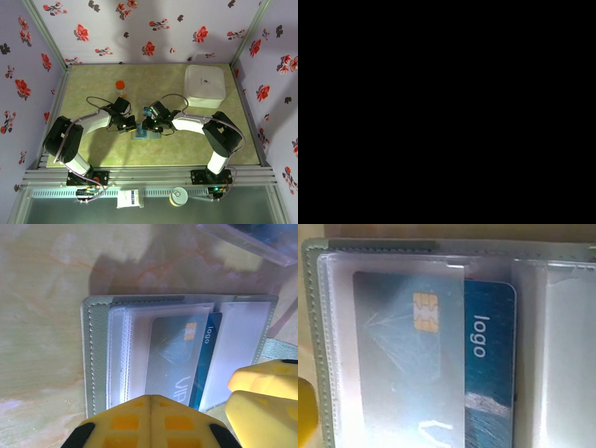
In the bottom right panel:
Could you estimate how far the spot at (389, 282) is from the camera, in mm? 124
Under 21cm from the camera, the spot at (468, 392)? yes
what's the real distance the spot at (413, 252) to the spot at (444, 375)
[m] 0.04
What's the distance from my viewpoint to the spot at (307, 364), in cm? 17
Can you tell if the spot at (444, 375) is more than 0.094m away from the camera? yes
